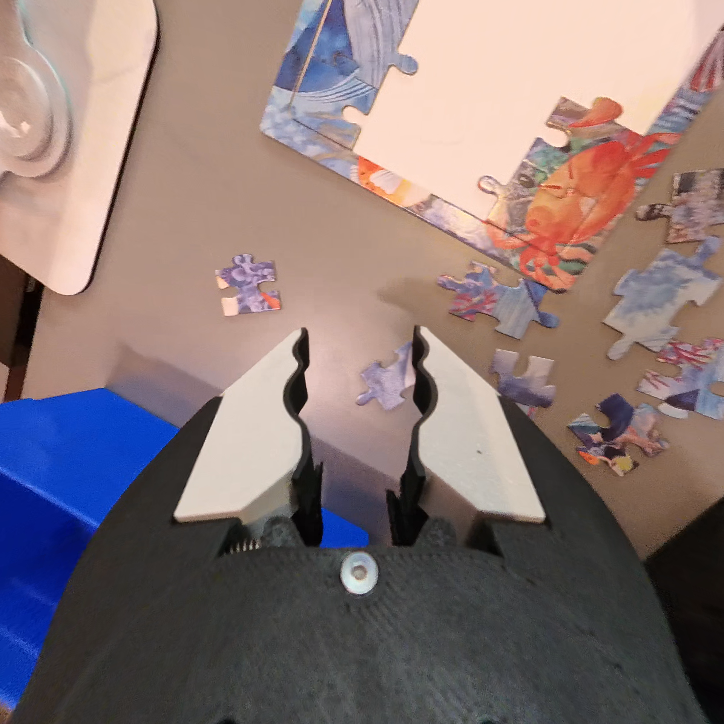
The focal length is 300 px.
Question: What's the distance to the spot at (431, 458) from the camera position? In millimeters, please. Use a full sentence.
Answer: The spot at (431, 458) has a depth from the camera of 73 millimeters.

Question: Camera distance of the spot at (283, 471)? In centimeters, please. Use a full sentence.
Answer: Relative to the camera, the spot at (283, 471) sits at a depth of 6.9 centimeters.

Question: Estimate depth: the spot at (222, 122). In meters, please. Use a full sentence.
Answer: The depth of the spot at (222, 122) is 0.200 meters.

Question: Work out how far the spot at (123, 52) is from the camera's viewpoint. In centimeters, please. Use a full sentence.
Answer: The z-distance from the camera to the spot at (123, 52) is 20.1 centimeters.

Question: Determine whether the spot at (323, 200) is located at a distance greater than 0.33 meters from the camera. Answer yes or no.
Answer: No

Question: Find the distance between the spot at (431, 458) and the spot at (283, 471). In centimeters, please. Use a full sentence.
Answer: distance from the spot at (431, 458) to the spot at (283, 471) is roughly 3.5 centimeters

